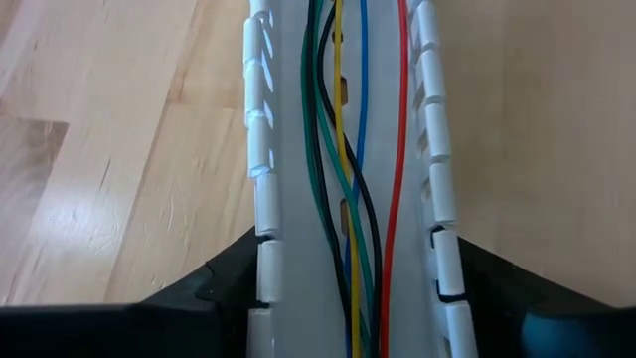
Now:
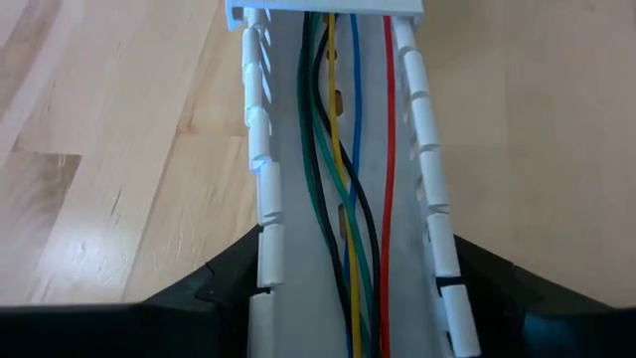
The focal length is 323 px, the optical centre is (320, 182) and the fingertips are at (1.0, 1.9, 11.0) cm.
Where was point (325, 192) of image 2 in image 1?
[328, 188]
